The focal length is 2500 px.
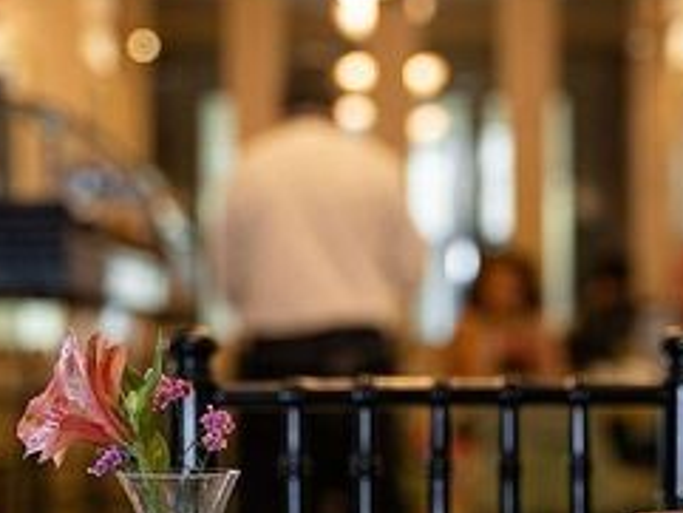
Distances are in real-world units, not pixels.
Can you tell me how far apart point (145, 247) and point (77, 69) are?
492cm

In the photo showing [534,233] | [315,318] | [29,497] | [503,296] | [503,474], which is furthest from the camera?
[534,233]

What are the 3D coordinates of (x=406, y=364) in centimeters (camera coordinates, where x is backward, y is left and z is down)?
(-1298, -34, 56)

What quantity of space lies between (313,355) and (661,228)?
6.99 m

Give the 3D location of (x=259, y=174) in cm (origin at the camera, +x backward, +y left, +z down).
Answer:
(-691, 23, -23)

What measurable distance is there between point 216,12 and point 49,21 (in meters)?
2.21

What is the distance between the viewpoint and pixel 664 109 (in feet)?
44.4

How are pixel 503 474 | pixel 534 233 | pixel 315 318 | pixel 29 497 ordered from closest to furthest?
pixel 503 474, pixel 315 318, pixel 29 497, pixel 534 233

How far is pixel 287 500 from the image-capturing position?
2160 mm

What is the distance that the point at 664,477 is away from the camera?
2073 mm

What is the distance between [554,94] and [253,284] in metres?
7.34

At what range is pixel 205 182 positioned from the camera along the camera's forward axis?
14.3m

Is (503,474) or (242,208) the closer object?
(503,474)

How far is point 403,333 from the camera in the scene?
503 inches

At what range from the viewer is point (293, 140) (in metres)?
6.94

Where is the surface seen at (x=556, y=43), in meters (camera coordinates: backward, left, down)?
(-13.94, -1.20, -1.19)

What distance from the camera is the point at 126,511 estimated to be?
12.4 meters

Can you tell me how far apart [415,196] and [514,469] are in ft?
41.2

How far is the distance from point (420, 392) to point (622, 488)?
5324 millimetres

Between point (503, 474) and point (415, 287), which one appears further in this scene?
point (415, 287)

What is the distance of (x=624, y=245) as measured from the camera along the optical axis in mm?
14423

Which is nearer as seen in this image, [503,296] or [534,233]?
[503,296]

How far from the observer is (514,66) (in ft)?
45.6
